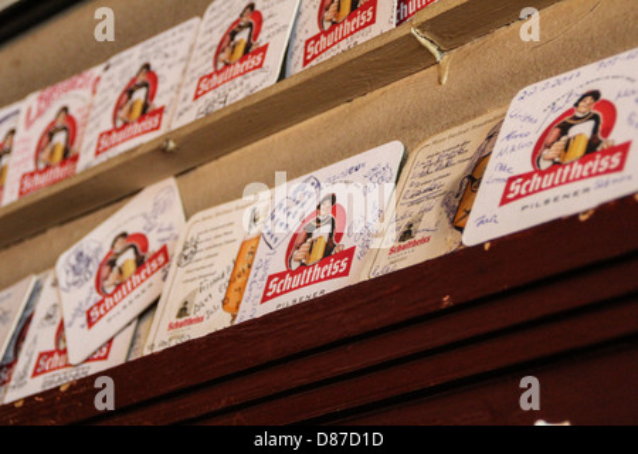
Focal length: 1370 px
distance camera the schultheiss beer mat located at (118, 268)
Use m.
The schultheiss beer mat located at (118, 268) sits about 0.806 m away.
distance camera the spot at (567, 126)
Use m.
The spot at (567, 126) sits about 0.613 m away.
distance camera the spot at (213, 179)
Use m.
The spot at (213, 179) sits about 0.810 m away.
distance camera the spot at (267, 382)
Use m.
The spot at (267, 382) sits about 0.630 m away.
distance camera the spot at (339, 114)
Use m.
The spot at (339, 114) sits about 0.756 m away.
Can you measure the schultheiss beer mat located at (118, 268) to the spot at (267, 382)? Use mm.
My estimate is 206 mm.
